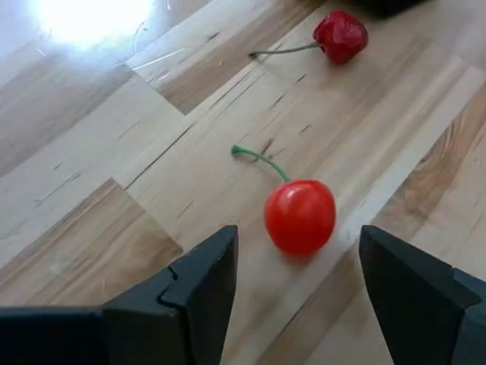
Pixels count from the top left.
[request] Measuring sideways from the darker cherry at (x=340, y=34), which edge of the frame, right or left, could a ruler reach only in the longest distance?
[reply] left
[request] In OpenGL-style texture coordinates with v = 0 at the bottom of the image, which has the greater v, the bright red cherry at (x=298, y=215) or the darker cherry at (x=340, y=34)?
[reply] the darker cherry
